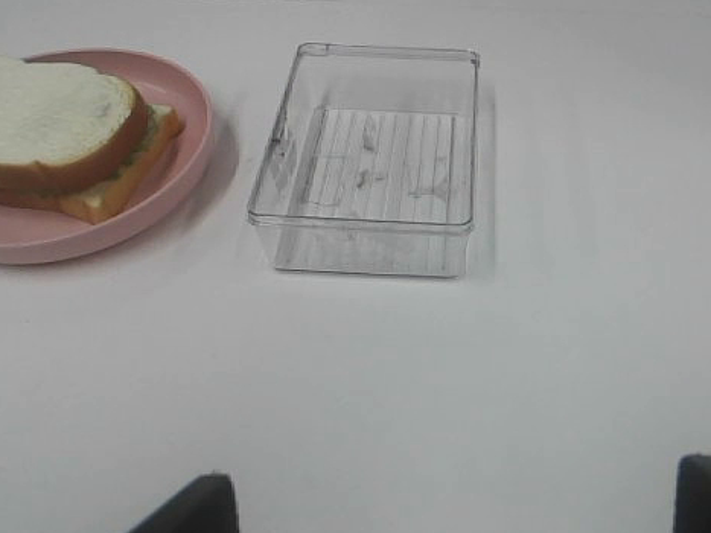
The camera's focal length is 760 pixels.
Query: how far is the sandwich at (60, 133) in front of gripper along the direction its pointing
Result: The sandwich at (60, 133) is 38.7 centimetres ahead.
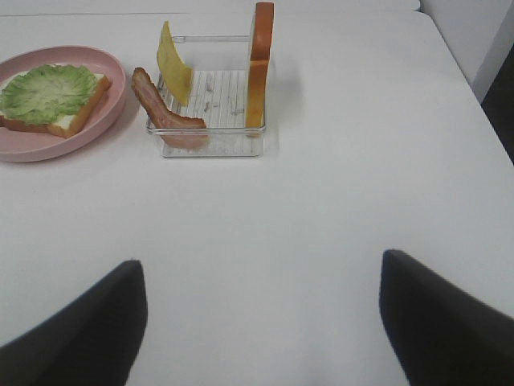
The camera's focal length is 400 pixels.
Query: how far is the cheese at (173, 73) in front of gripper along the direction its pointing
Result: The cheese at (173, 73) is 43.3 centimetres ahead.
